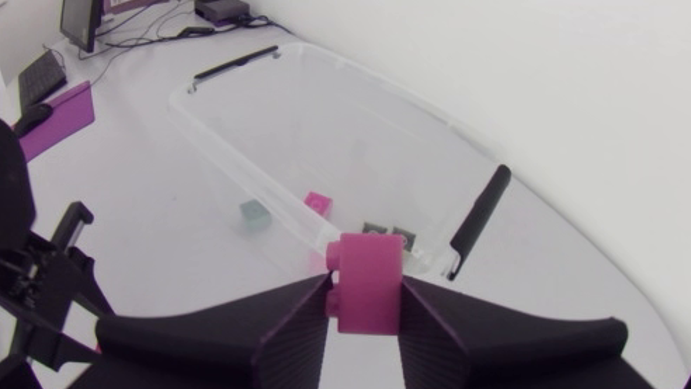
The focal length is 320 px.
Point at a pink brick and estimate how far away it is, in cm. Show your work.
Pixel: (365, 284)
Endpoints: (364, 233), (364, 333)
Apparent size = 333 − 233 = 100 px
Actual size ≈ 3.2 cm
Distance from the camera = focal length × actual size / apparent size = 320 × 3.2 / 100 = 10.2 cm
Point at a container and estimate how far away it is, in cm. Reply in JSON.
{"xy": [232, 65], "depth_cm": 28.7}
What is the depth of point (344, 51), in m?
0.711
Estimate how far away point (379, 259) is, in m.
0.098
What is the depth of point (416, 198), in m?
0.363
